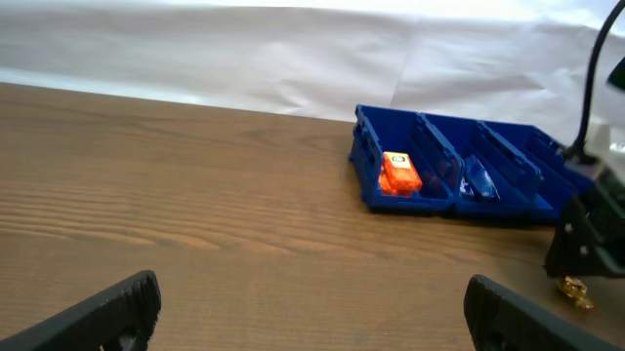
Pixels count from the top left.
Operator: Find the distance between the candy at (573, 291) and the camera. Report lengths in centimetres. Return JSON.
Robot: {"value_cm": 32.8}
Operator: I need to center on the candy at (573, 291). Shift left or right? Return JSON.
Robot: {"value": "right"}
